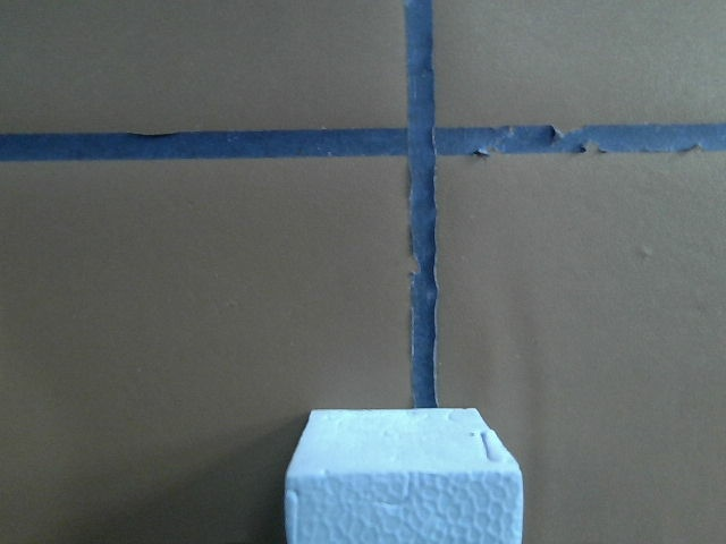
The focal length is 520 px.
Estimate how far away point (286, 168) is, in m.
0.188
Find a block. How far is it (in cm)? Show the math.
Location: (422, 476)
Endpoints: (286, 476), (521, 476)
Size in the image = 521 - 286 = 235 px
Actual size: about 5.8 cm
Depth = focal length * actual size / size in the image = 520 * 5.8 / 235 = 12.8 cm
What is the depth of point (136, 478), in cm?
19.0
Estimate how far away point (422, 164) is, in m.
0.188
